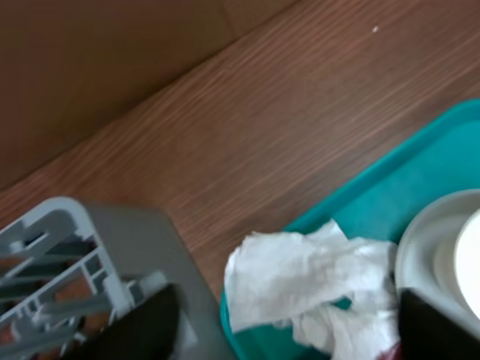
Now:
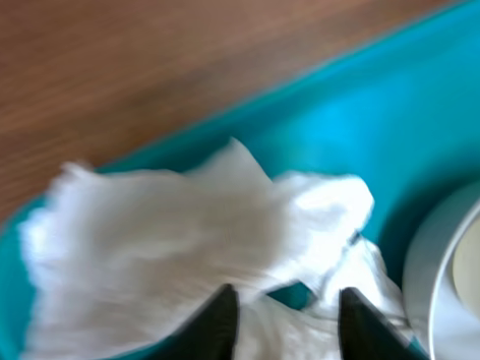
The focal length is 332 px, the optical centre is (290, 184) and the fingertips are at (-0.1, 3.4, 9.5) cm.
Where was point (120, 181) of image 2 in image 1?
[274, 237]
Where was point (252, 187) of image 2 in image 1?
[337, 243]
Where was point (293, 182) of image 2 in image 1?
[358, 241]
